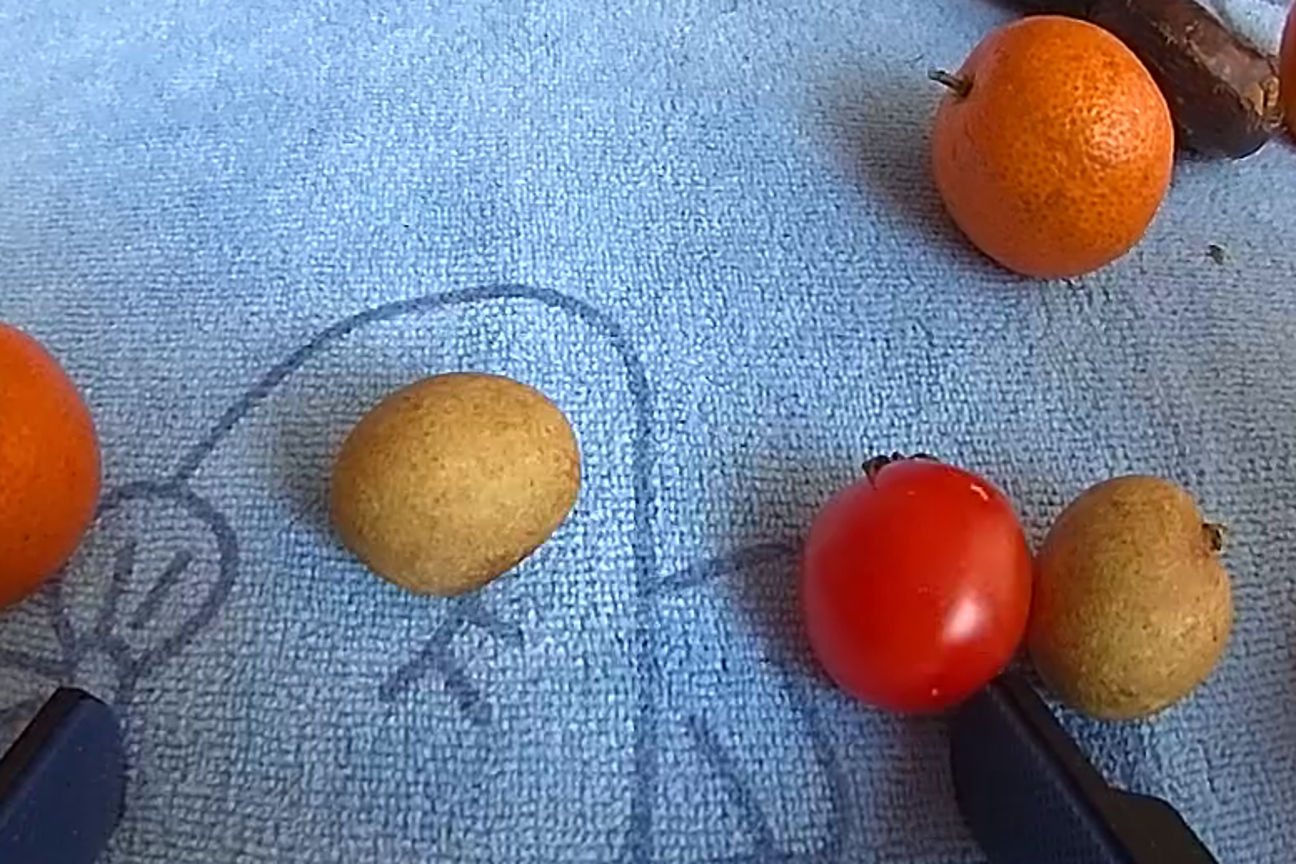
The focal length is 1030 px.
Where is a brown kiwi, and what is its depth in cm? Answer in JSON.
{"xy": [454, 481], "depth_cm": 10.9}
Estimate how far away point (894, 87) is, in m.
0.17
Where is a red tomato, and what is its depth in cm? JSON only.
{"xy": [916, 584], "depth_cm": 10.0}
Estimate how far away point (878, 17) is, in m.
0.18
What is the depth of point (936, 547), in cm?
10.1
